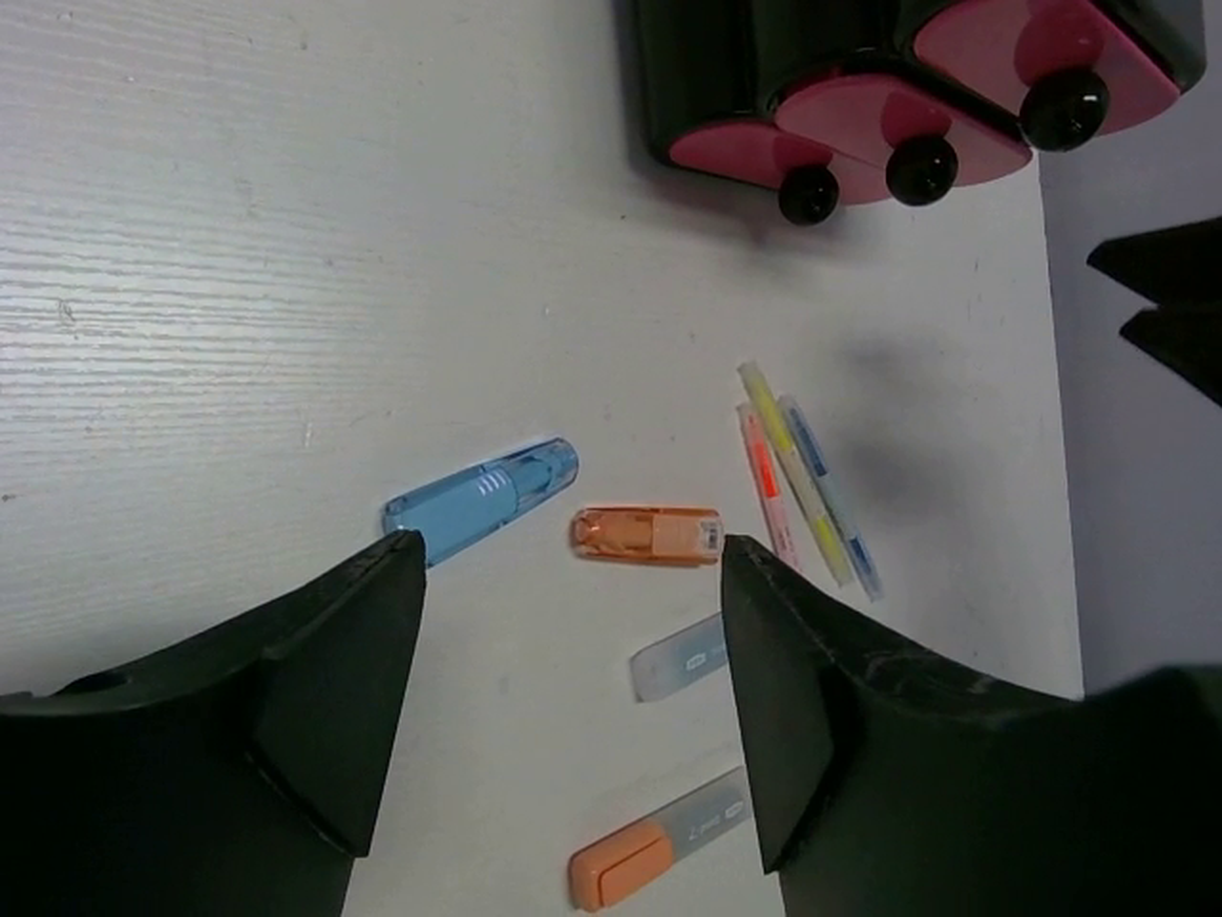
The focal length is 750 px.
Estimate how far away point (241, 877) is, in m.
0.078
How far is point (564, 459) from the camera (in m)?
0.307
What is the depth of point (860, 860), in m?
0.074
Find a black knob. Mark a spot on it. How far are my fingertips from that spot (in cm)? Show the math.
Where the fingertips would meet: at (569, 550), depth: about 14.9 cm
Black knob: at (1062, 113), depth: about 28.9 cm
Ahead = object depth - fingertip depth = 28.9 - 14.9 = 14.0 cm
Right of the fingertips: about 18.7 cm
Down from the fingertips: about -15.4 cm
Straight-line distance = sqrt(ahead^2 + right^2 + down^2) = sqrt(14.0^2 + 18.7^2 + (-15.4)^2) = 28.0 cm
